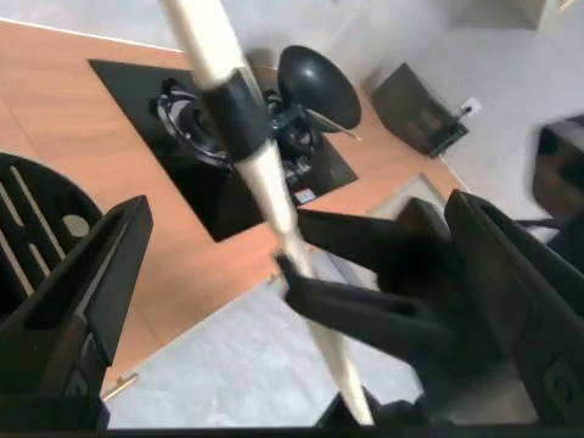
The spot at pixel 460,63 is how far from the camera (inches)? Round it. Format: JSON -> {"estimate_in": 64}
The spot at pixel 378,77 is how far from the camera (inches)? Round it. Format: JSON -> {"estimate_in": 65}
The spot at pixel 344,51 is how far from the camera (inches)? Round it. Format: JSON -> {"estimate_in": 52}
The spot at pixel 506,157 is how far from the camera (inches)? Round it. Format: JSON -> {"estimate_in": 60}
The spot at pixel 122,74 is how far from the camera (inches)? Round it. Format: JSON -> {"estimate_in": 27}
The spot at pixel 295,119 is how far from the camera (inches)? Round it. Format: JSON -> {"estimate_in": 35}
